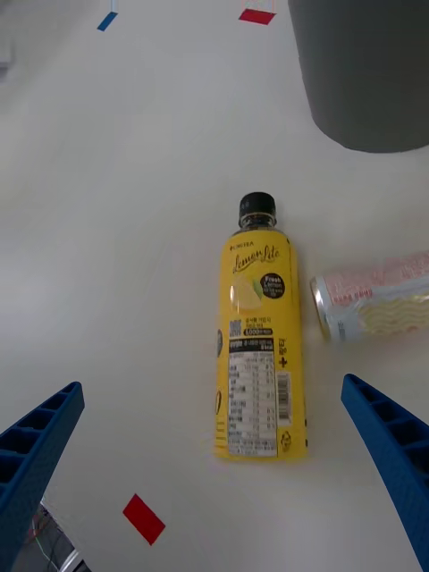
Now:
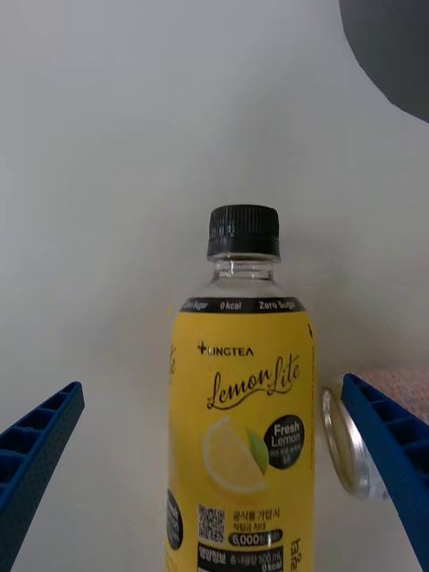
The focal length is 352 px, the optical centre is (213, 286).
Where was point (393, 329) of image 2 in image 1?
[360, 261]
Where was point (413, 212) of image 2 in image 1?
[364, 197]
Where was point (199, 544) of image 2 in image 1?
[230, 341]
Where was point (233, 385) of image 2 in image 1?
[244, 259]
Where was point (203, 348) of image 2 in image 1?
[231, 248]
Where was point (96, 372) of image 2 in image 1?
[184, 304]
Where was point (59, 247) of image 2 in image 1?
[168, 242]
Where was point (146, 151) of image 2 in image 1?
[213, 192]
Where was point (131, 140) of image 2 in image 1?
[206, 188]
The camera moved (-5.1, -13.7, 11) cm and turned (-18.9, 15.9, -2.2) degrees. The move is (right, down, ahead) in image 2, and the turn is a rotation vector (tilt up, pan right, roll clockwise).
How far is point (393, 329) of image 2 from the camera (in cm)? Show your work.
Same point in image 1: (360, 261)
Lens distortion: small
Without the rotation = (360, 261) rotated by (18.9, -15.9, 2.2) degrees = (264, 147)
Disparity in y = 147 - 329 = -182 px
Pixels from centre = 147 - 286 = -139 px
Depth = (focal length * move down - pixels from centre * move ahead) / disparity = (352 * (-13.7) - (-139) * 11) / (-182) = (-4822.4 - (-1529)) / (-182) = -3293.4 / (-182) = 18.1 cm
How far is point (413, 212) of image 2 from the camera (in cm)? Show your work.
Same point in image 1: (364, 197)
Lens distortion: small
Without the rotation = (364, 197) rotated by (18.9, -15.9, 2.2) degrees = (276, 75)
Disparity in x = 276 - 413 = -137 px
Pixels from centre = 276 - 213 = 63 px
Depth = (focal length * move right - pixels from centre * move ahead) / disparity = (352 * (-5.1) - 63 * 11) / (-137) = (-1795.2 - 693) / (-137) = -2488.2 / (-137) = 18.2 cm
